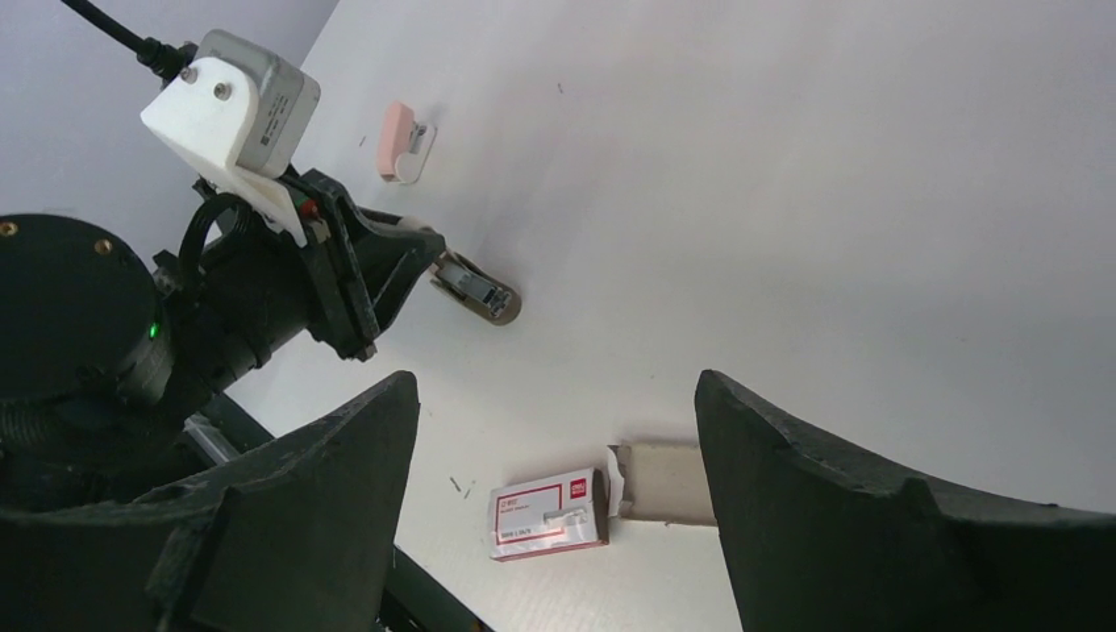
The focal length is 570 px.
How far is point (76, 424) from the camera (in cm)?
17.8
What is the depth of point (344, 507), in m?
0.097
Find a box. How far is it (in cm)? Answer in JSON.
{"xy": [548, 514], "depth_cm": 29.9}
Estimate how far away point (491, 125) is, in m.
0.469
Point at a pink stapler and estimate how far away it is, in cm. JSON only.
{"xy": [404, 134], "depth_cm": 48.4}
